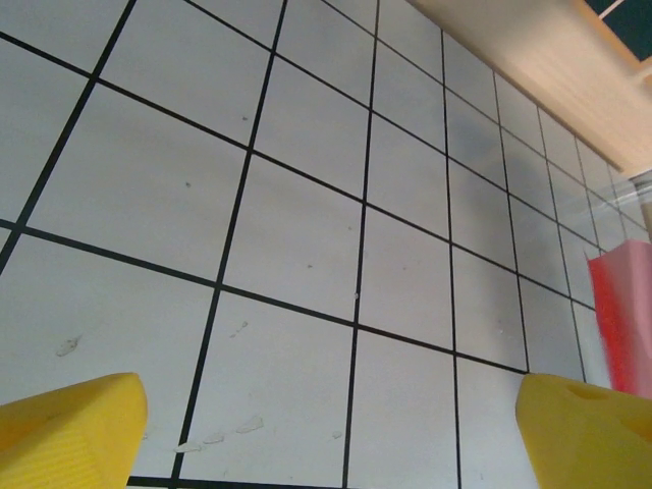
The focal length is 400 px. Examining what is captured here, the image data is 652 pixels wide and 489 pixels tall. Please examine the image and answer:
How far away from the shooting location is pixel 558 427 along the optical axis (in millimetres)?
79

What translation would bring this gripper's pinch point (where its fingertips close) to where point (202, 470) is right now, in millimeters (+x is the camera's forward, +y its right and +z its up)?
(104, -62, -76)

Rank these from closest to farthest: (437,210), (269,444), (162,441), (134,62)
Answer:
(162,441)
(269,444)
(134,62)
(437,210)

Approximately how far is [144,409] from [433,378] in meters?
0.25

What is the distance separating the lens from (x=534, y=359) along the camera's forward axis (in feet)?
1.25

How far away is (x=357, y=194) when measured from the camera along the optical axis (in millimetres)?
320

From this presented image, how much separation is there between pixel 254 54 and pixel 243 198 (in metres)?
0.12

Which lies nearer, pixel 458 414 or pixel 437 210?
pixel 458 414

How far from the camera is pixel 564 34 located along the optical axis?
0.52m

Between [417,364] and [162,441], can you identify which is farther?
[417,364]

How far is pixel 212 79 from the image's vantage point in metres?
0.28

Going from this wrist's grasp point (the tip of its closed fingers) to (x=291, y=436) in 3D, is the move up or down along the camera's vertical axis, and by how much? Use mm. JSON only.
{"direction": "down", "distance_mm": 74}

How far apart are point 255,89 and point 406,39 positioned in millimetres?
233

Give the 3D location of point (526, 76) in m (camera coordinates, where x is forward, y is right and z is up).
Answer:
(0.573, 0.290, 0.244)

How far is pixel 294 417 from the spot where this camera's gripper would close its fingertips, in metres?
0.15

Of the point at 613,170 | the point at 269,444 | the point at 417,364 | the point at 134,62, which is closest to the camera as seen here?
the point at 269,444

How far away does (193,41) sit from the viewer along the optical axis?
281mm

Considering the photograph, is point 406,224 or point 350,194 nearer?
point 350,194

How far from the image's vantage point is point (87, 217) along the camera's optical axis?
0.21 metres

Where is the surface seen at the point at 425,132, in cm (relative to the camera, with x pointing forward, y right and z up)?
(40.2, 10.1, 11.4)

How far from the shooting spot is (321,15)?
14.60 inches

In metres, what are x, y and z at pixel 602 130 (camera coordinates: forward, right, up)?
(0.657, 0.459, 0.191)

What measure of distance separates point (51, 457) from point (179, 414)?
0.15m

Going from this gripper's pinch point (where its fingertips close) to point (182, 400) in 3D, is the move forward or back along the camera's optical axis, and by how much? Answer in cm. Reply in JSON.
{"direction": "forward", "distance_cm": 10.9}

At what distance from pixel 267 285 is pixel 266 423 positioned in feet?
0.26

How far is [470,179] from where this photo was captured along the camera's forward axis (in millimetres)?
419

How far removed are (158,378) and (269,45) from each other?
26.0 centimetres
